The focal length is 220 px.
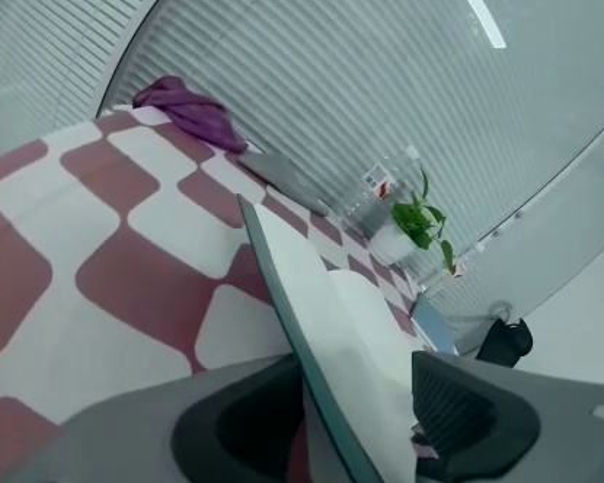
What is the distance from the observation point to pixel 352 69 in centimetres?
37.6

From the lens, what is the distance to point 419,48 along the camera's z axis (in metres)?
0.332

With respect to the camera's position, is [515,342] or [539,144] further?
[515,342]

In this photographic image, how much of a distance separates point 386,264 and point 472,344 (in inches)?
52.97

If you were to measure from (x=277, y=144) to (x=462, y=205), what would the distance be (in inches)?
21.60

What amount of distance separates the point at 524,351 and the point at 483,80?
1.612 m

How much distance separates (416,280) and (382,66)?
1.930 ft

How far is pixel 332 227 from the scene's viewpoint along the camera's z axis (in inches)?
17.91

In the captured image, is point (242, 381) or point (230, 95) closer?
point (242, 381)

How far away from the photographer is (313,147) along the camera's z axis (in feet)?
1.564

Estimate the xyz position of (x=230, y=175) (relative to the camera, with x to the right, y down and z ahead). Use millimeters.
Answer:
(-104, -94, 316)

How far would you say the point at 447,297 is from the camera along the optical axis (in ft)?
2.605

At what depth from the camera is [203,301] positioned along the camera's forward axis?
162 mm

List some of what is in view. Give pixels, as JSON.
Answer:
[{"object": "lifted cover", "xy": [318, 360]}]

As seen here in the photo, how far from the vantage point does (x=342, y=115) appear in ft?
1.422

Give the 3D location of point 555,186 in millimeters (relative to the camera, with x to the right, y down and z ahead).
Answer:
(911, -223, 460)

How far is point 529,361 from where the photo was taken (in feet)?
2.758

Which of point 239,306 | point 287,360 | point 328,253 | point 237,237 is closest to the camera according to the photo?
point 287,360
